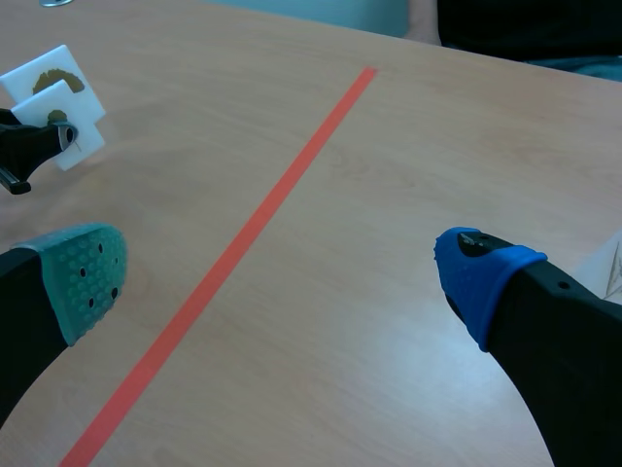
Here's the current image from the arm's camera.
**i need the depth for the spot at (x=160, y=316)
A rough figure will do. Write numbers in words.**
Three hundred forty-four millimetres.

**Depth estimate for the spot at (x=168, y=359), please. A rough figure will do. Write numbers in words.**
Three hundred twenty-one millimetres.

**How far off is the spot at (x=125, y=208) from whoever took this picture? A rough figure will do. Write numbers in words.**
Four hundred twenty-two millimetres.

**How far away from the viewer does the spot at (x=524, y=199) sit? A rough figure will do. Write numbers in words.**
Three hundred ninety-seven millimetres.

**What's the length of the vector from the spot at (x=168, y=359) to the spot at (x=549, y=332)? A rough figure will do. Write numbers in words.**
Three hundred fourteen millimetres.

